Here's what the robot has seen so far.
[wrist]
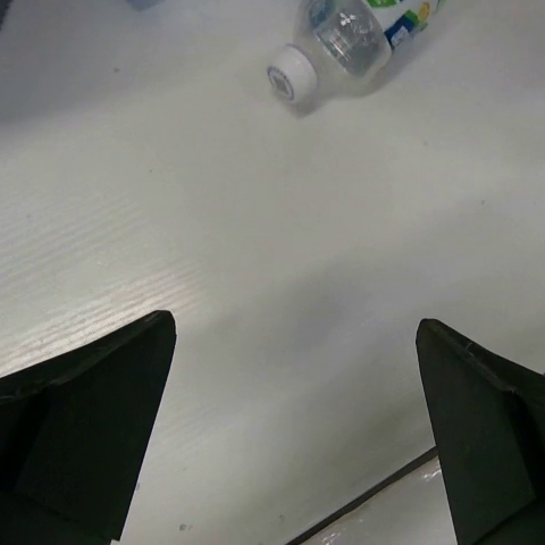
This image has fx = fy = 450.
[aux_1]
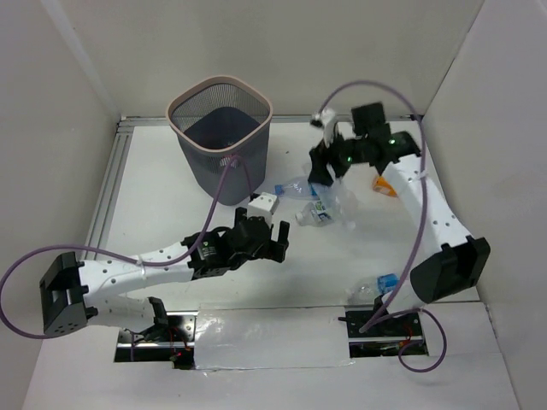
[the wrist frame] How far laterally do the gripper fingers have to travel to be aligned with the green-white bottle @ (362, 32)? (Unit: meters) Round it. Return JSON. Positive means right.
{"right_m": 0.04}
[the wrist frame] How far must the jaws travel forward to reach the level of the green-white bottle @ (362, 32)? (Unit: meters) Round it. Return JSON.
{"answer_m": 0.20}
